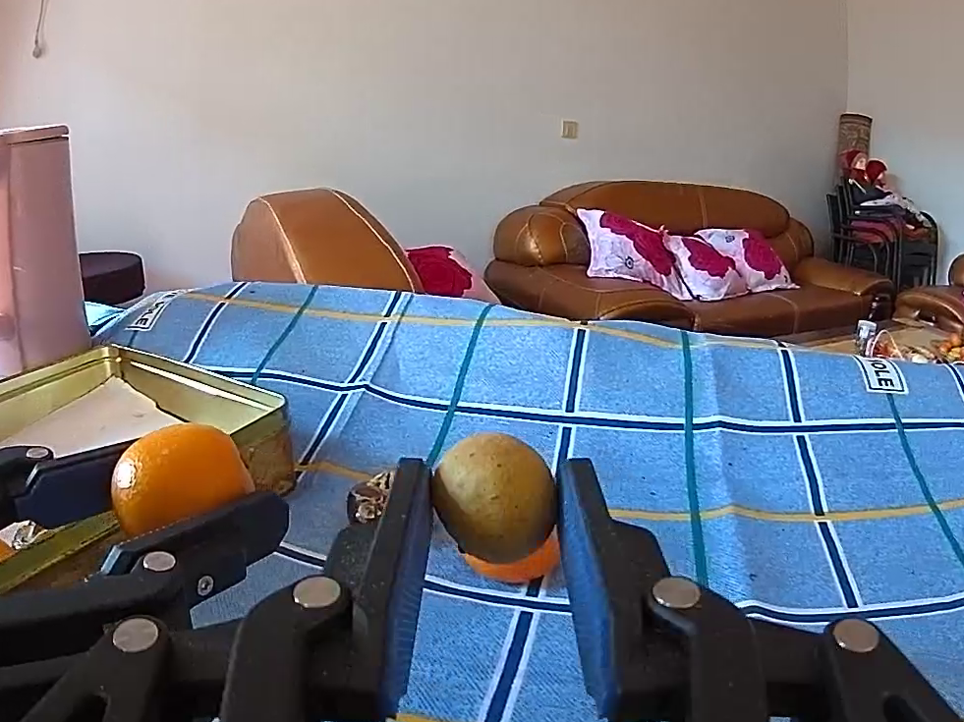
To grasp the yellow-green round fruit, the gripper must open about 1 in.
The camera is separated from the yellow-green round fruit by 4 in.
